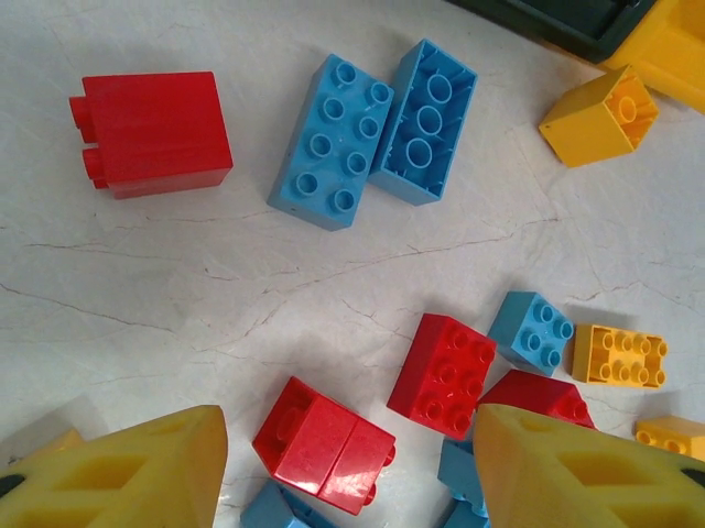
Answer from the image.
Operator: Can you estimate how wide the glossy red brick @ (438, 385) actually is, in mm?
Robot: Around 36 mm
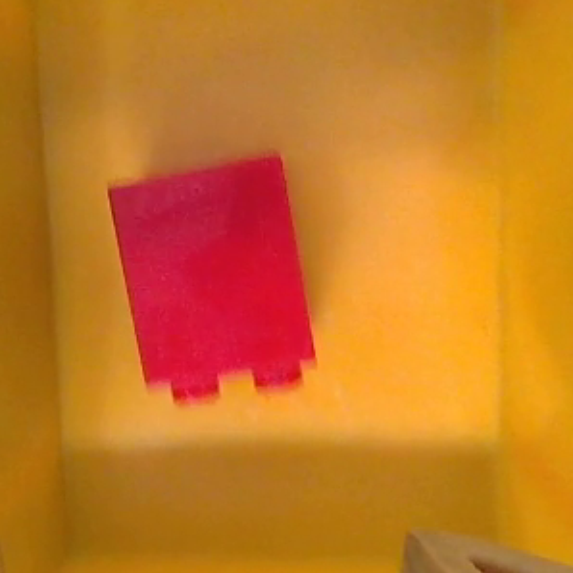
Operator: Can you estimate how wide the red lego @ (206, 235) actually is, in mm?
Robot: Around 31 mm
